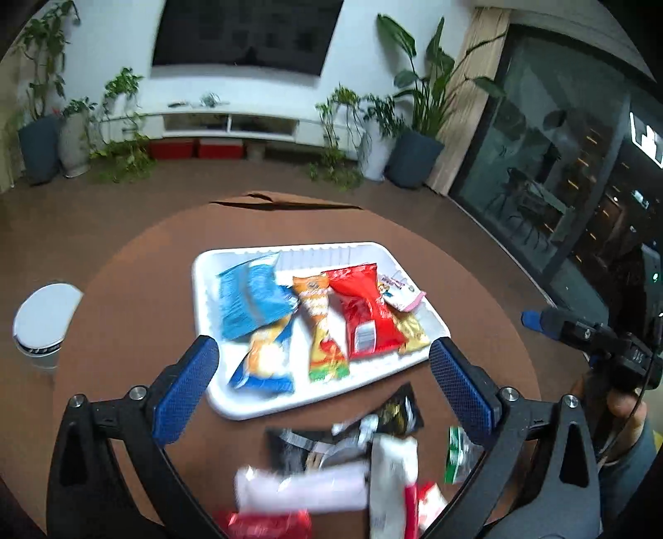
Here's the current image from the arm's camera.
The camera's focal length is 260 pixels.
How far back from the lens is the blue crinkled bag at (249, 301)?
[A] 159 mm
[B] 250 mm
[B] 250 mm
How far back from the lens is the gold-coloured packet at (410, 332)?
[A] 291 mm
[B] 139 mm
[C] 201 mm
[A] 291 mm
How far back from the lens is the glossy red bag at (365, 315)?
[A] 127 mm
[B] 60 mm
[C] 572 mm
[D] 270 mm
[D] 270 mm
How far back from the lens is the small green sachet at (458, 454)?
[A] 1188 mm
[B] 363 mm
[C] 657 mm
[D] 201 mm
[D] 201 mm
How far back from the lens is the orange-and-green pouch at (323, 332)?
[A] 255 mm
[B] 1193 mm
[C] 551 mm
[A] 255 mm
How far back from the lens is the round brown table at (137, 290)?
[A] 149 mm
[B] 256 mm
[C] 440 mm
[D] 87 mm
[B] 256 mm
